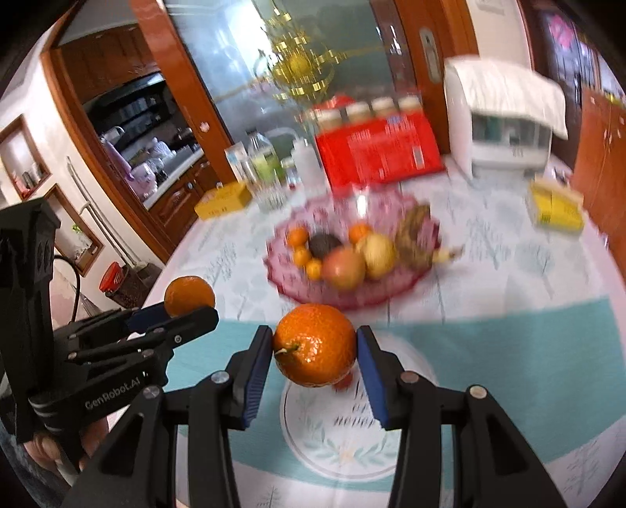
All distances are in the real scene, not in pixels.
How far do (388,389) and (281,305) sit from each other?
33.6 cm

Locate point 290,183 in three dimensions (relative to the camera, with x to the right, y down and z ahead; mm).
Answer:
(-68, -245, 656)

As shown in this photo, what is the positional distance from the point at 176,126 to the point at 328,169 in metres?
2.229

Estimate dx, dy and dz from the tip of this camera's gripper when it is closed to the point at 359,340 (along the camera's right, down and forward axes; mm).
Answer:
(21, -1, -16)

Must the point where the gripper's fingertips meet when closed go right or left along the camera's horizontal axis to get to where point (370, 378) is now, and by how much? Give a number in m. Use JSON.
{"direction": "right", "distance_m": 0.022}

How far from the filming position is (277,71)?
49.2 centimetres

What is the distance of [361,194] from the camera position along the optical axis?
437 millimetres

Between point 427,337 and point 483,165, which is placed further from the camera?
point 483,165

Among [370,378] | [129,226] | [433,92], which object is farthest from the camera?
[129,226]

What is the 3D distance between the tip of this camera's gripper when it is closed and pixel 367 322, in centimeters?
21.9

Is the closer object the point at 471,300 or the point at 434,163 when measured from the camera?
the point at 471,300

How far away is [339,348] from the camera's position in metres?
0.108

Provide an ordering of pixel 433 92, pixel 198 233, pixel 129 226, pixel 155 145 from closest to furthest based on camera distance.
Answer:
pixel 433 92, pixel 198 233, pixel 129 226, pixel 155 145

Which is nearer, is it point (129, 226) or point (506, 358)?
point (506, 358)

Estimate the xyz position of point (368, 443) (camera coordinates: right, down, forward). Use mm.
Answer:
(65, 207, 223)

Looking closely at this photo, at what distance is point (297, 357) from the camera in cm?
10.6

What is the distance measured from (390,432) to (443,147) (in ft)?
2.257

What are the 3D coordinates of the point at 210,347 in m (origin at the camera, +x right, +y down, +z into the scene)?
(-0.185, 0.140, 0.381)

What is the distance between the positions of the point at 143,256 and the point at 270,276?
1450mm

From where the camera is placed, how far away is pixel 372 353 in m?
0.095

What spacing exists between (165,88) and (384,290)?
2.650 meters

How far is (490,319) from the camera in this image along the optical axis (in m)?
0.265

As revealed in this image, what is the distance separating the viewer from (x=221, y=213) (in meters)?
0.683

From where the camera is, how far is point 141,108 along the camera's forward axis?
1383 mm

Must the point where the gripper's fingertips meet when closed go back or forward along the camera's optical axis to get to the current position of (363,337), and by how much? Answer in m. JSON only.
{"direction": "back", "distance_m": 0.021}

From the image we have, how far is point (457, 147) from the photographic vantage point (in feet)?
1.451

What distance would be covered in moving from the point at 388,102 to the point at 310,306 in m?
0.535
